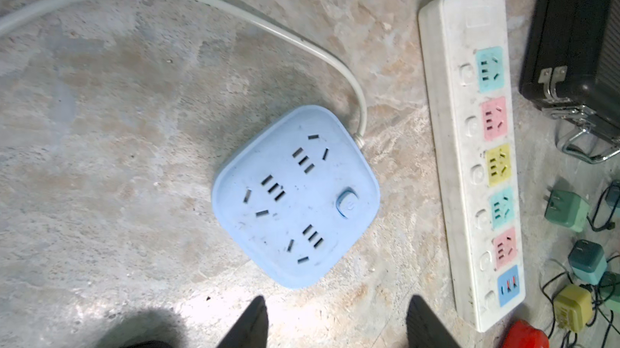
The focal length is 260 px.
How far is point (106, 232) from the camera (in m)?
0.15
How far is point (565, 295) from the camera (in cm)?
36.0
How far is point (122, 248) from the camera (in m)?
0.15
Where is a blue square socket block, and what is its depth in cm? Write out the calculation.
Pixel: (587, 260)
Edge pixels: (579, 278), (596, 243)
Size in the image = √((596 − 579)² + (278 − 243)²) = 39 px
True size ≈ 5.3 cm
Depth = focal length × true size / size in the image = 260 × 5.3 / 39 = 35.3 cm
